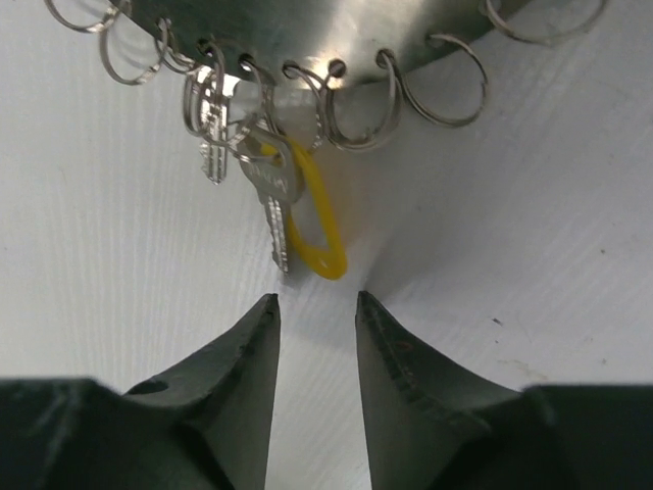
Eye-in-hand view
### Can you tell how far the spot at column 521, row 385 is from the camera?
16.2 cm

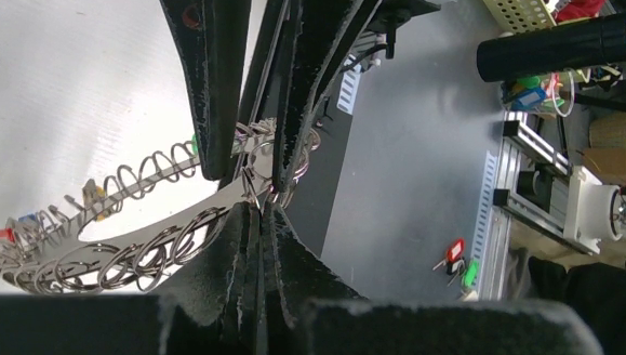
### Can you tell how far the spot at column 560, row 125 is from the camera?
323.1 cm

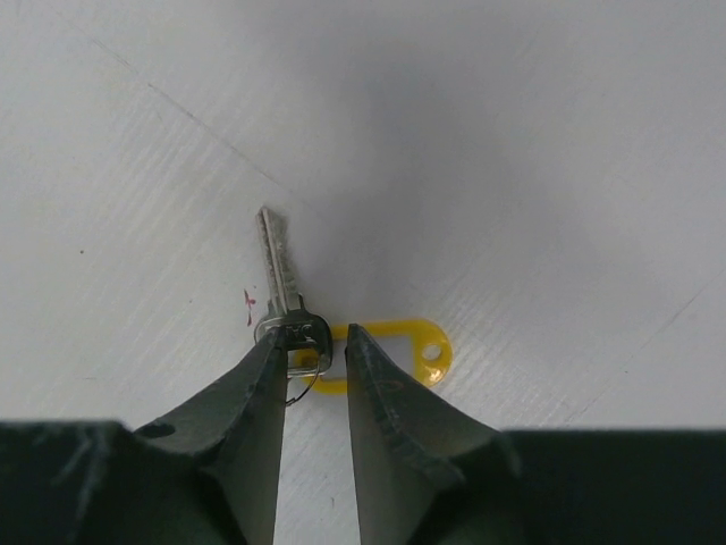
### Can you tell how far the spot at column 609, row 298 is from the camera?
15.0 cm

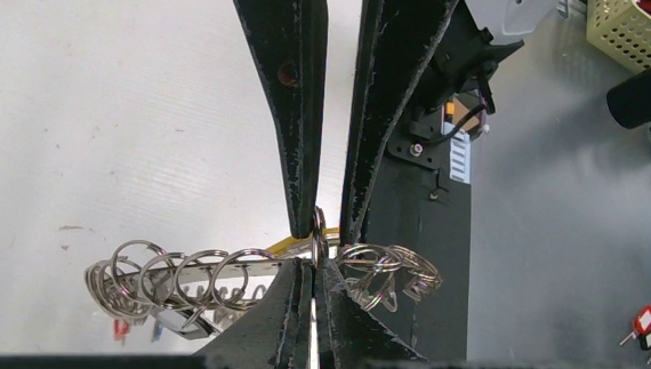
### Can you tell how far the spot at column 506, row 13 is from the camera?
44.5 cm

